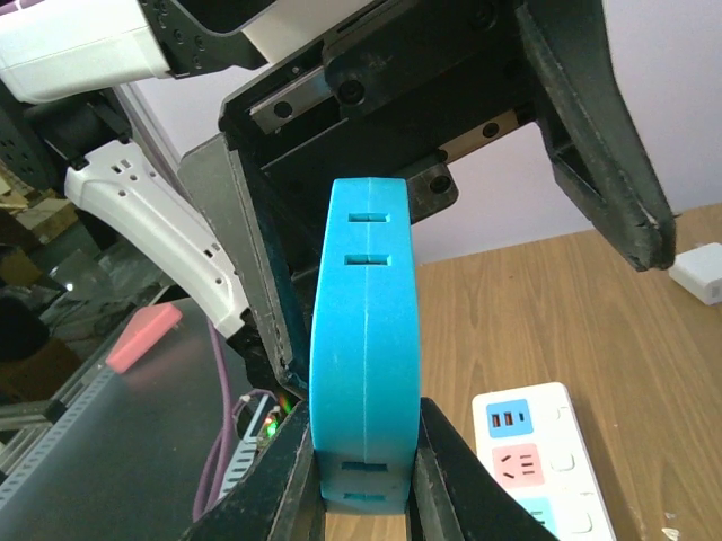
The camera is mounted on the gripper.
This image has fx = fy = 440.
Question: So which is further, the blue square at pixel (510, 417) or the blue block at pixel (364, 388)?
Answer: The blue square is the more distant one.

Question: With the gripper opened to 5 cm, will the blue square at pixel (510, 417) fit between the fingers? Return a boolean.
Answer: true

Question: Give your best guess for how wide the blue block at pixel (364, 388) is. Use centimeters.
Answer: I'd say 1.6 cm.

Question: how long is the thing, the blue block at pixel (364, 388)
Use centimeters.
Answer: It's about 6.8 cm long.

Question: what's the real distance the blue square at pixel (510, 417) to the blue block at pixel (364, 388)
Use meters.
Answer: Straight line: 0.330 m.

